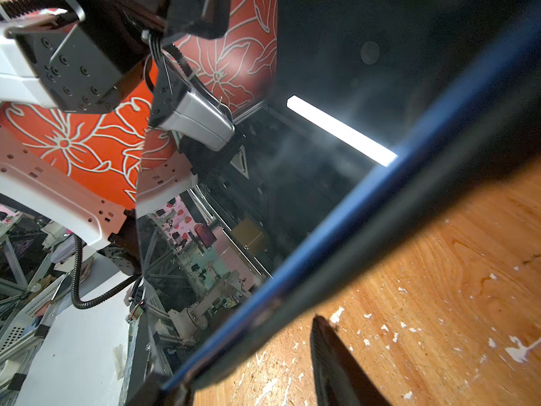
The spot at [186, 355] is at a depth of 0.074 m.
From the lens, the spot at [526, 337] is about 0.198 m away.
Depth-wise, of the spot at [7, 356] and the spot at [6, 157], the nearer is the spot at [6, 157].
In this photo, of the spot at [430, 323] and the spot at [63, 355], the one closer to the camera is the spot at [430, 323].
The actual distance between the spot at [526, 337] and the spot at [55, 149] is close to 0.882 m.
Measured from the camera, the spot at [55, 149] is 0.559 m away.
